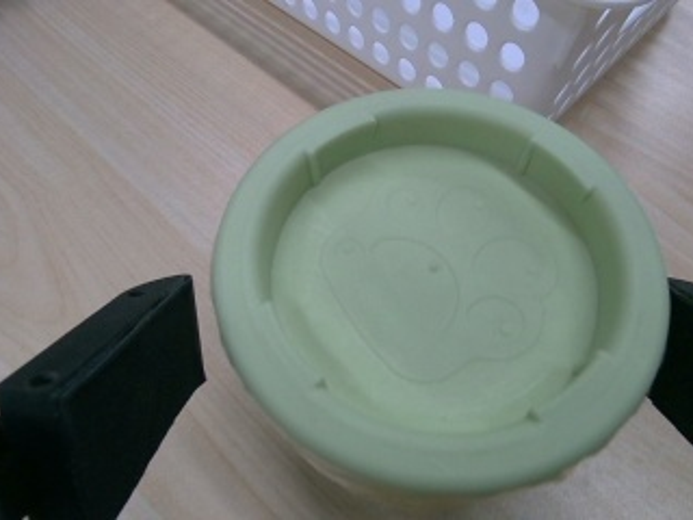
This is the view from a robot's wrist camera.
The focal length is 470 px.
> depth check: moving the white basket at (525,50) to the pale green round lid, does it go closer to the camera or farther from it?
closer
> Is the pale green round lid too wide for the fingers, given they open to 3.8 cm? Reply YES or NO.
YES
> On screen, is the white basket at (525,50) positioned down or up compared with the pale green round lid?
up
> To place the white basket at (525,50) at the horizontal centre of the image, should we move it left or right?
left
